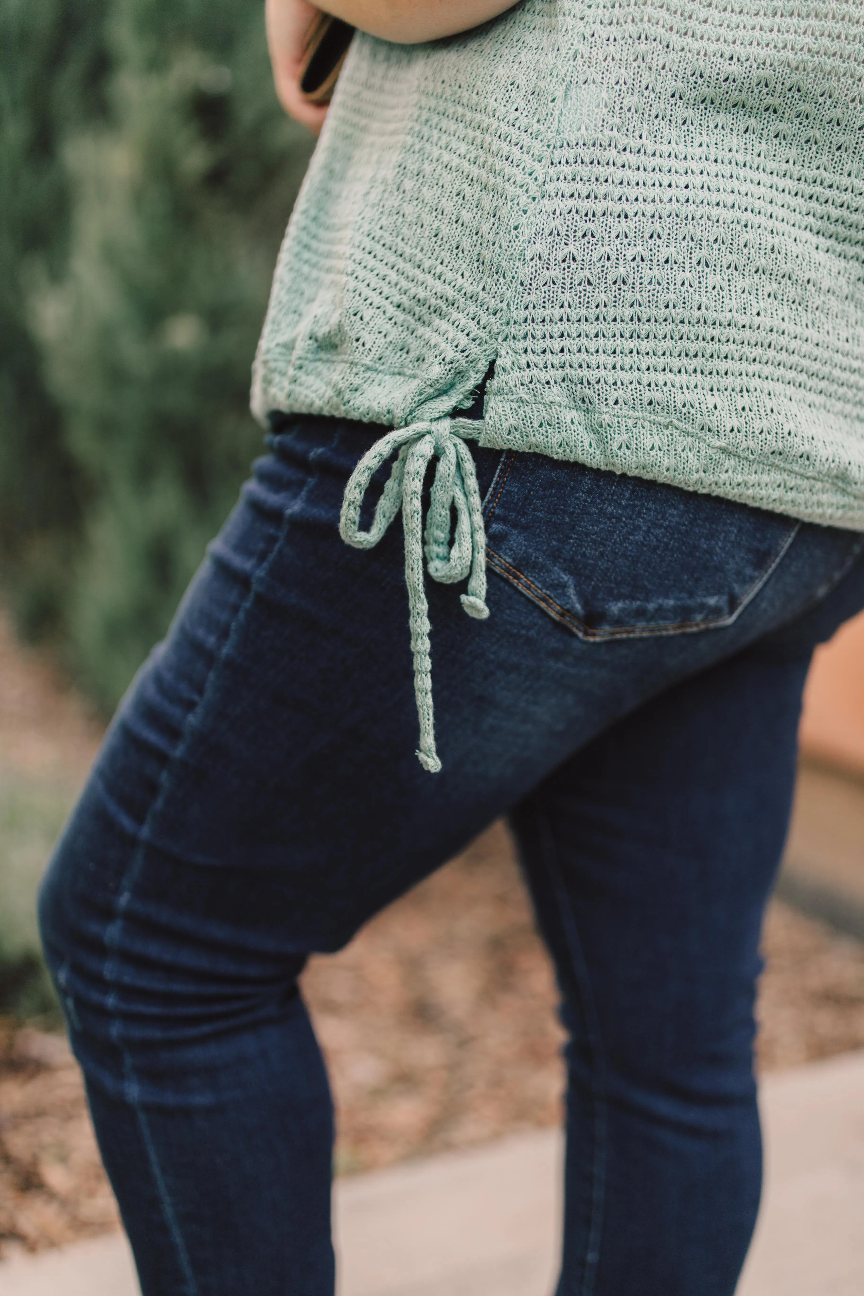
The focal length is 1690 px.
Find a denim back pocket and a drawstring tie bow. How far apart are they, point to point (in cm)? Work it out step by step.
Denim back pocket: at (627, 550), depth ≈ 86.7 cm
Drawstring tie bow: at (435, 538), depth ≈ 85.8 cm
Offset across the image ≈ 9.9 cm
Depth offset = 86.7 - 85.8 = 0.9 cm
Total distance = √(offset across the image² + depth offset²) = √(9.9² + 0.9²) = 9.9 cm
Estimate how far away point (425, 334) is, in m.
0.850
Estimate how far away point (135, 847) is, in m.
0.914
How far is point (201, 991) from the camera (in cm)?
92.5
